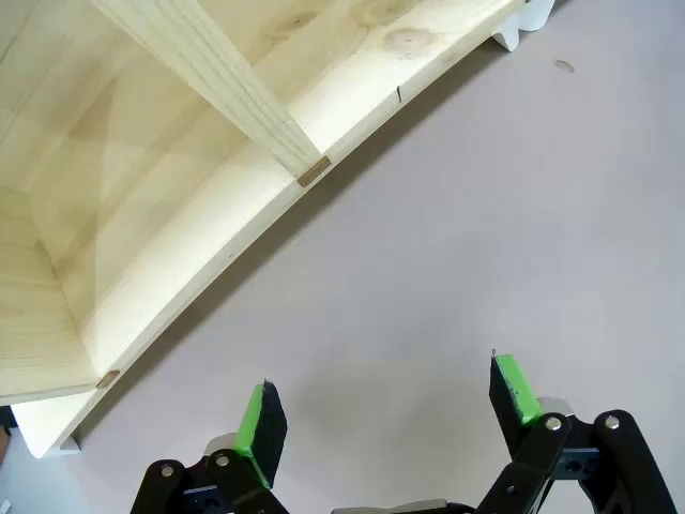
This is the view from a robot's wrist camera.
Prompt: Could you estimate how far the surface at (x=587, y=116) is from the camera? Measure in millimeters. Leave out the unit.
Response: 257

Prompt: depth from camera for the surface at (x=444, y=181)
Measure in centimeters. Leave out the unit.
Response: 25.4

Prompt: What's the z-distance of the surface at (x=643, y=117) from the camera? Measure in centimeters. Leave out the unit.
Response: 25.5

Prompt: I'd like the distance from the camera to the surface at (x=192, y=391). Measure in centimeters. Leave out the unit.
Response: 24.1

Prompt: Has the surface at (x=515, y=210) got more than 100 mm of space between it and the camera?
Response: yes

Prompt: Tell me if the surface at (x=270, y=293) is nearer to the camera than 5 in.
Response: no

